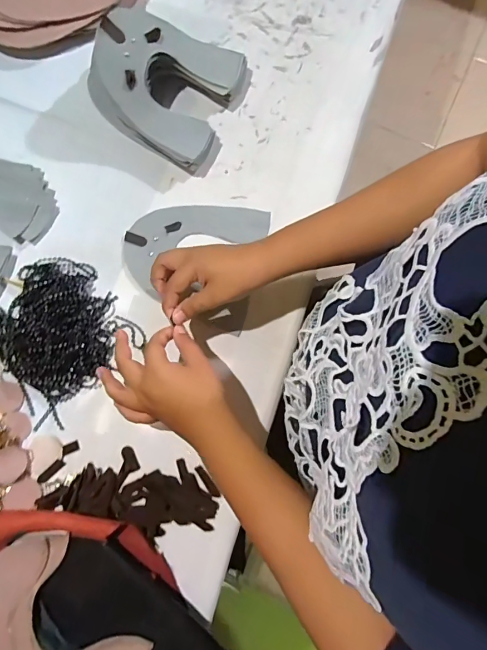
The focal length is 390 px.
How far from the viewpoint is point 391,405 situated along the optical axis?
8.24 inches

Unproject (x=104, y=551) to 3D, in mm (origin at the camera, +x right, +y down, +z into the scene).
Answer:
(-137, 219, 397)

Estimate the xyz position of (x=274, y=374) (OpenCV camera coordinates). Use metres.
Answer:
(0.033, 0.052, 0.451)

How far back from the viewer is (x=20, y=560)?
428 mm

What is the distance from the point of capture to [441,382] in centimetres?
19.3

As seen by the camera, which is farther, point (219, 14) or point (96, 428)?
point (219, 14)

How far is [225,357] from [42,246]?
0.26 m

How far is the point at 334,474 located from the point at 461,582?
8.5 cm

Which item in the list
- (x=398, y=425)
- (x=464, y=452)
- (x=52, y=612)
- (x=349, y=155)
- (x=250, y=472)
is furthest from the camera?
(x=349, y=155)

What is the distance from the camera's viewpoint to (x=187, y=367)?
361mm

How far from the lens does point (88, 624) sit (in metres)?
0.39

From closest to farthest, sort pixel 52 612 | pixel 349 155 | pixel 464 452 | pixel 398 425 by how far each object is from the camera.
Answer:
pixel 464 452 < pixel 398 425 < pixel 52 612 < pixel 349 155

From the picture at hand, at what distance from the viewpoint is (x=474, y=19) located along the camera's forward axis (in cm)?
142.3

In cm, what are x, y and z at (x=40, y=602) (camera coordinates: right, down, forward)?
(-20.0, 27.0, 39.8)

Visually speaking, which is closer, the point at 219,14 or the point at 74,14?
the point at 74,14

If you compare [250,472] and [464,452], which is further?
[250,472]

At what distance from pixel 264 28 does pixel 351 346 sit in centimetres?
48.5

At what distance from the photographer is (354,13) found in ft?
1.70

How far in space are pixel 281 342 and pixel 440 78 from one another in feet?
4.67

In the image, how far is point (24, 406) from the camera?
17.05 inches

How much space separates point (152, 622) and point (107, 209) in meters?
0.44

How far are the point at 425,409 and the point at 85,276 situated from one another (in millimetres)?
387

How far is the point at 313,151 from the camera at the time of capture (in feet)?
1.63
